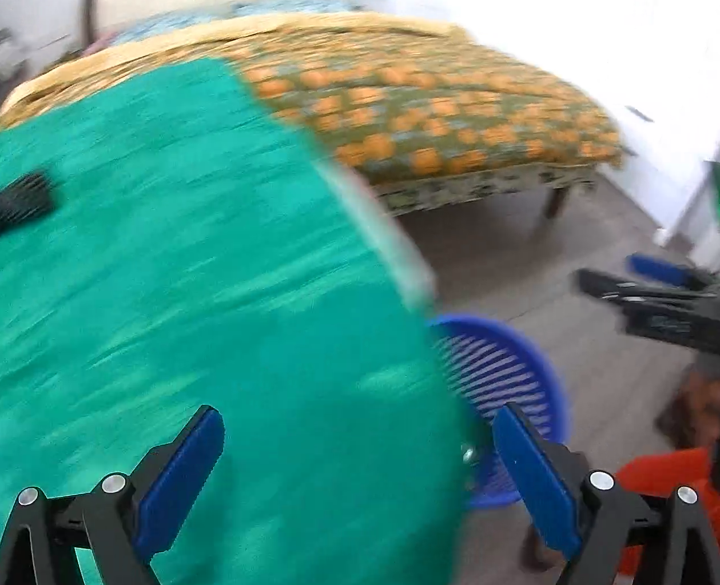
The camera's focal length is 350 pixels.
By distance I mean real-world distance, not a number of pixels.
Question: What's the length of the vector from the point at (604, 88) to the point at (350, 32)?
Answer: 130.7 centimeters.

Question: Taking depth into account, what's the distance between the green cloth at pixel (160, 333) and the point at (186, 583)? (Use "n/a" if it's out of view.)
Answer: 11.2 centimeters.

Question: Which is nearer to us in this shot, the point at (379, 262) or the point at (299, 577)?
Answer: The point at (299, 577).

